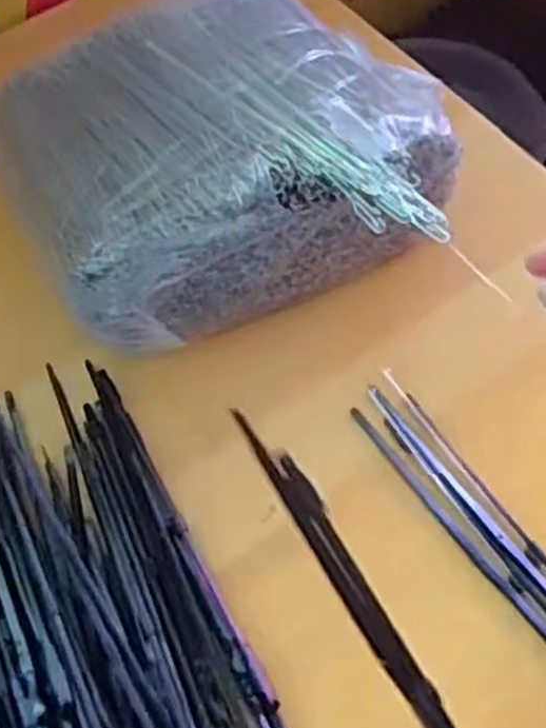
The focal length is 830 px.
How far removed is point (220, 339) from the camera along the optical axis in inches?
17.21

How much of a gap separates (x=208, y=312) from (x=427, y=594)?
0.167 m

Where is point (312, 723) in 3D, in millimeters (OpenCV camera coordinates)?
(16, 142, 352)

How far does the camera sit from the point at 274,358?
1.415 feet

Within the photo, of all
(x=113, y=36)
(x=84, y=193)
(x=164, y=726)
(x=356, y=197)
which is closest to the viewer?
(x=164, y=726)

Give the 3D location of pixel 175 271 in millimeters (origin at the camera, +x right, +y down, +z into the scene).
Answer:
(-47, -45, 392)

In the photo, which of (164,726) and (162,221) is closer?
(164,726)

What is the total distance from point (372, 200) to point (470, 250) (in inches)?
3.21

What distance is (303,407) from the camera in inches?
16.21

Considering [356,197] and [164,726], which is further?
[356,197]

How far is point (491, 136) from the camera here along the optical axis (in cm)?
46.4

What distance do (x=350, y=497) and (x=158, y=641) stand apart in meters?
0.104

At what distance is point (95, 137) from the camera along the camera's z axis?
0.426 m

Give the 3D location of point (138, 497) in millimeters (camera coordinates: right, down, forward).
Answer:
(-61, 60, 390)

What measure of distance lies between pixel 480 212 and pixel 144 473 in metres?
0.220

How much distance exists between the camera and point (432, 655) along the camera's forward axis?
36.9cm

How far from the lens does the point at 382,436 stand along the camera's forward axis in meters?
0.400

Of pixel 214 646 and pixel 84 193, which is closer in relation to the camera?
pixel 214 646

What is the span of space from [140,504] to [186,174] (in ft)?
0.514

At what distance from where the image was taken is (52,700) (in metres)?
0.336

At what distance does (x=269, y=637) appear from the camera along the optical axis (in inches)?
14.29

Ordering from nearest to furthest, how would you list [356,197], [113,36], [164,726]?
[164,726] < [356,197] < [113,36]

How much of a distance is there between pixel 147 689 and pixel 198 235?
193mm
